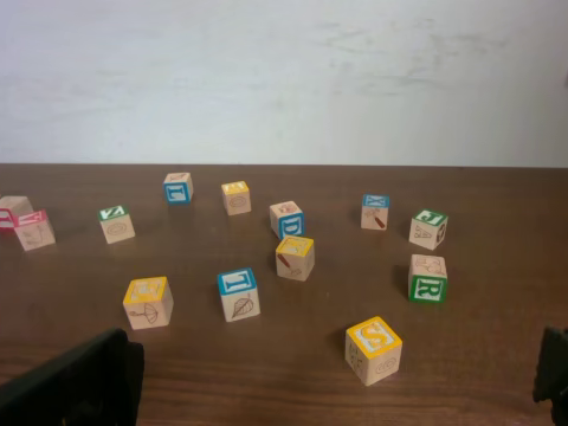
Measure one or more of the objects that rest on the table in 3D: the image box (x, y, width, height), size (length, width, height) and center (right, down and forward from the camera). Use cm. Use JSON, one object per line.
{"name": "wooden alphabet block", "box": [344, 316, 58, 70], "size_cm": [3.2, 3.0, 3.2], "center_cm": [6.2, 10.4, 27.2]}
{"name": "wooden alphabet block", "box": [218, 269, 42, 53], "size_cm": [3.1, 2.4, 3.4], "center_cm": [-3.8, 7.2, 33.6]}

